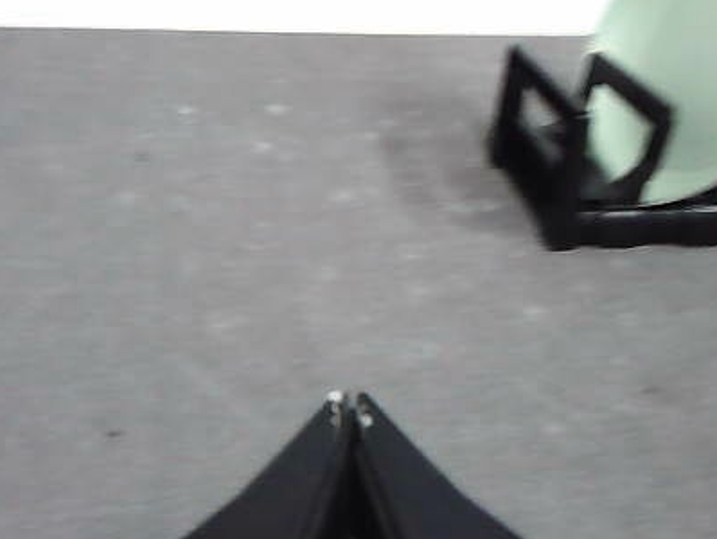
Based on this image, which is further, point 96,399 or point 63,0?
point 63,0

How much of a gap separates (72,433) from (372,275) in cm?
16.9

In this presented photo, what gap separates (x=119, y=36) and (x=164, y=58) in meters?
0.068

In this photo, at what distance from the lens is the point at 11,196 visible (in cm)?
45.9

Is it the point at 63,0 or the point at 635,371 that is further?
the point at 63,0

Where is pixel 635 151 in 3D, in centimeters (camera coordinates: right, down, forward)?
(17.0, -7.2, 50.3)

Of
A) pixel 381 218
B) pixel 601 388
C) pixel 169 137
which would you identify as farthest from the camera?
pixel 169 137

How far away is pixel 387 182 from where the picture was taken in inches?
20.22

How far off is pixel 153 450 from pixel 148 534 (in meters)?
0.038

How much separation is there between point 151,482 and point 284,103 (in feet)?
1.252

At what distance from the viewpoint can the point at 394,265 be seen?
16.86 inches

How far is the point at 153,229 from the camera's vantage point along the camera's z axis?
442 mm

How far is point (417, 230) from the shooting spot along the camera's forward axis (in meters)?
0.463

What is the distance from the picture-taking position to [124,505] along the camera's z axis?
0.282m

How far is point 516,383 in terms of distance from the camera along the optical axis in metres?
0.354

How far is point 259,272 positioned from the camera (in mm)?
413

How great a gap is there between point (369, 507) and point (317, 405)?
0.765 feet

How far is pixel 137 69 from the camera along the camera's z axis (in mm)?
652

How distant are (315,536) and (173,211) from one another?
38.6cm

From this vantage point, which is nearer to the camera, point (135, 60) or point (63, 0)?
point (135, 60)

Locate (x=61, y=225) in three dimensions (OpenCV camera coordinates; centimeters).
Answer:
(-15.9, -2.4, 43.6)

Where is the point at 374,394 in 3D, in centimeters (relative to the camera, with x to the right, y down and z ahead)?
(0.7, 5.2, 34.0)

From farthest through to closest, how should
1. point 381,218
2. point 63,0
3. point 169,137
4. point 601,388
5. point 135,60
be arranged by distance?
point 63,0
point 135,60
point 169,137
point 381,218
point 601,388
